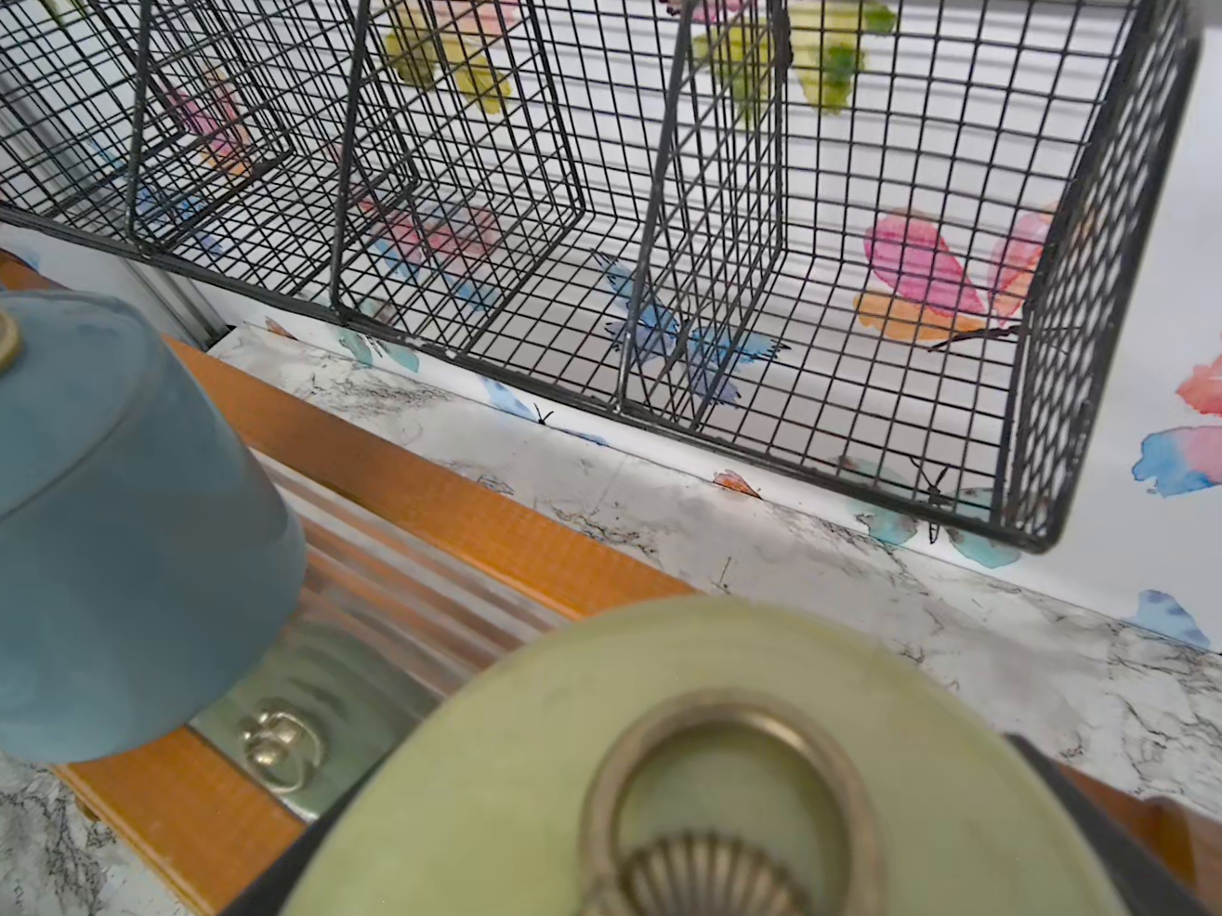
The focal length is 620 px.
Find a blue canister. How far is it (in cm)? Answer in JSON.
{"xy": [56, 554], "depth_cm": 11.3}
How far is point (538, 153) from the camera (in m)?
0.35
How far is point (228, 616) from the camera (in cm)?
14.6
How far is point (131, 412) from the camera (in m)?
0.12
